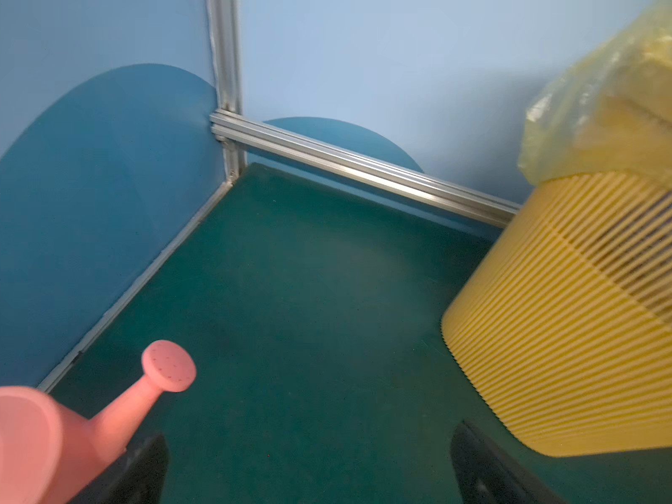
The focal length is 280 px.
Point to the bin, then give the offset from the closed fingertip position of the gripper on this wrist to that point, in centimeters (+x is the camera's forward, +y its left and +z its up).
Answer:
(583, 326), offset (15.2, -20.2, 0.3)

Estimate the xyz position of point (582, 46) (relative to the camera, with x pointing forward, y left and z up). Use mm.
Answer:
(369, -269, 211)

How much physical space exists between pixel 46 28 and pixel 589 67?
422 mm

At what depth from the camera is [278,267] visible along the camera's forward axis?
0.413 metres

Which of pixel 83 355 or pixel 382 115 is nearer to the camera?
pixel 83 355

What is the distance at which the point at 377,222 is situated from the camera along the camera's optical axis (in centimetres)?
52.6

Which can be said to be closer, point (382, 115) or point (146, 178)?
point (146, 178)

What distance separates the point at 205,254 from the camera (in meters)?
0.399

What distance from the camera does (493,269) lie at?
0.313 metres

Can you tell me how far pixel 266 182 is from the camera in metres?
0.532

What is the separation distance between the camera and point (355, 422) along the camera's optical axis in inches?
11.99

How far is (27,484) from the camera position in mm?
137

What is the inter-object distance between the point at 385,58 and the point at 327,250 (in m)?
0.260

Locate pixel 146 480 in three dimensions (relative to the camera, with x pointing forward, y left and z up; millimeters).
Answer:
(69, 53, -60)

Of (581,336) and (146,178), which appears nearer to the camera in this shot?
(581,336)

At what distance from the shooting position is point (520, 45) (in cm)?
38.1

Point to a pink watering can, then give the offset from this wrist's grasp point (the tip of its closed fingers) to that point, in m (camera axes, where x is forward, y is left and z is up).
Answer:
(16, 436), offset (0.062, 0.195, -0.051)

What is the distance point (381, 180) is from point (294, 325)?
0.873 ft

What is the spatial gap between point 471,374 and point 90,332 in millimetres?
475
